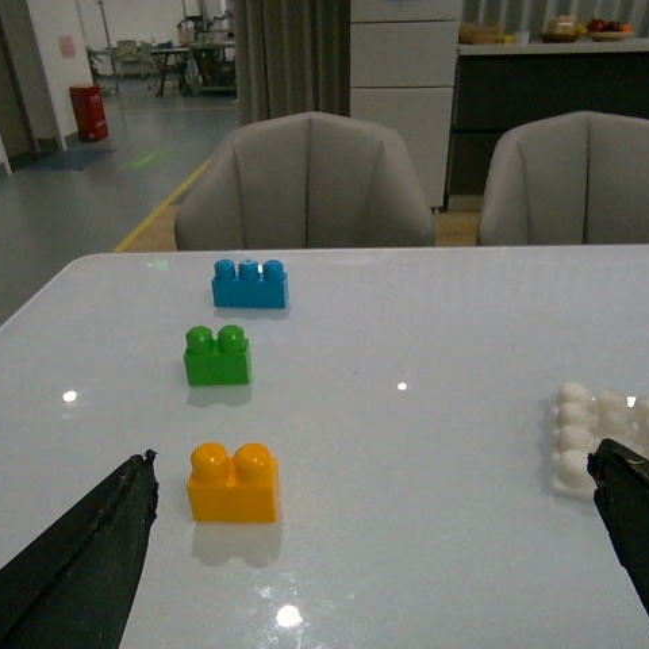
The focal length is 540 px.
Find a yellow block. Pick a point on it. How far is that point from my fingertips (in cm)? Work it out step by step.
Where the fingertips would meet: pixel (358, 446), depth ≈ 10.2 cm
Yellow block: pixel (231, 490), depth ≈ 39.0 cm
Ahead = object depth − fingertip depth = 39.0 − 10.2 = 28.8 cm
Right of the fingertips ≈ -6.6 cm
Down from the fingertips ≈ 9.3 cm
Total distance = √(ahead² + right² + down²) = √(28.8² + (-6.6)² + 9.3²) = 31.0 cm
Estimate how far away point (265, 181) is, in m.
1.017
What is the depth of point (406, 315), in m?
0.694
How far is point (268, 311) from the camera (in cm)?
71.6
